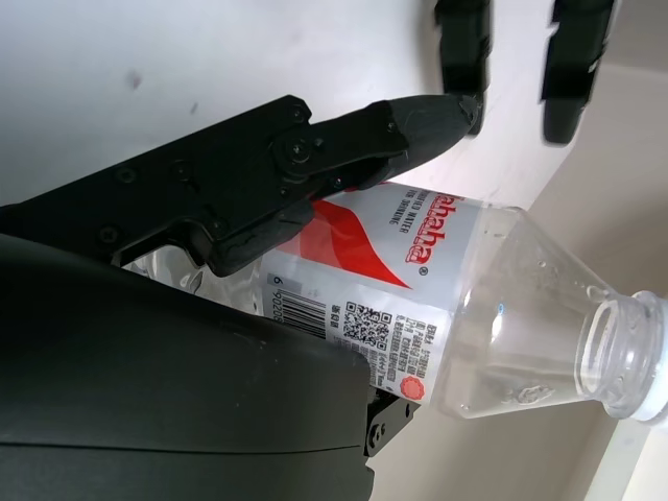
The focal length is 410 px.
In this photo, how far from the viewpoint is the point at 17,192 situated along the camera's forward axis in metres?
0.125

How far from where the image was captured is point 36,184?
0.420ft

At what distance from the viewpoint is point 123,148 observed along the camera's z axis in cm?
14.2
